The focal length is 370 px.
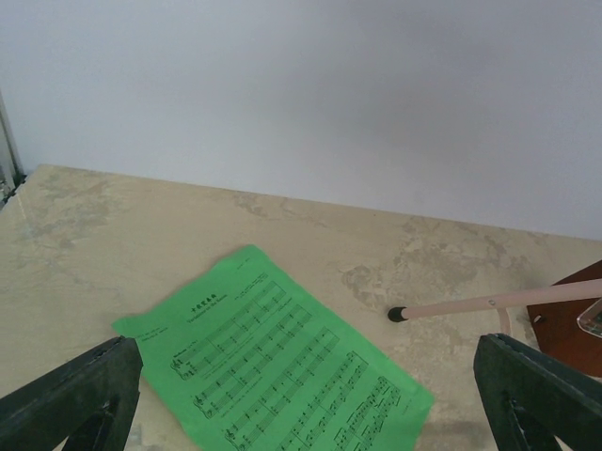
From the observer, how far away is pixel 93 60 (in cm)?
45.4

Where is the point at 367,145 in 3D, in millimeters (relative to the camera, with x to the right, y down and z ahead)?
(102, -128, 578)

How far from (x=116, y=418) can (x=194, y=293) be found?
36.0 cm

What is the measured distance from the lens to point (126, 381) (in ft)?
0.291

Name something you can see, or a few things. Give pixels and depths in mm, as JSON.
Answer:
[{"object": "flat page", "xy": [274, 367], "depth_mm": 391}, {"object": "metronome", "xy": [569, 320], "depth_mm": 482}]

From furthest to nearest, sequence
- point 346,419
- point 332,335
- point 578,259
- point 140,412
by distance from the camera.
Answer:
1. point 578,259
2. point 332,335
3. point 346,419
4. point 140,412

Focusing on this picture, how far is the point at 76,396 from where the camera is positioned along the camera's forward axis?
0.070 m

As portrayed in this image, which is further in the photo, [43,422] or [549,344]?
[549,344]

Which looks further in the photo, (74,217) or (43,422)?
(74,217)

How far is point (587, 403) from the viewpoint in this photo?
0.059 meters

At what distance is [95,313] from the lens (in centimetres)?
38.7

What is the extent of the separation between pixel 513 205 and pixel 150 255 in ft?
2.114

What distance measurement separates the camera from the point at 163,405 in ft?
1.107

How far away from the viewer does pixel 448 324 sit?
0.501m

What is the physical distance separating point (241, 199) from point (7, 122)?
1.088ft

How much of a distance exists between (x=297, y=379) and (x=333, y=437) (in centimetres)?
6.5

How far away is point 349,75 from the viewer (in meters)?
0.501

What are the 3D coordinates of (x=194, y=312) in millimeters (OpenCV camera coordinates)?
(-122, 97, 414)
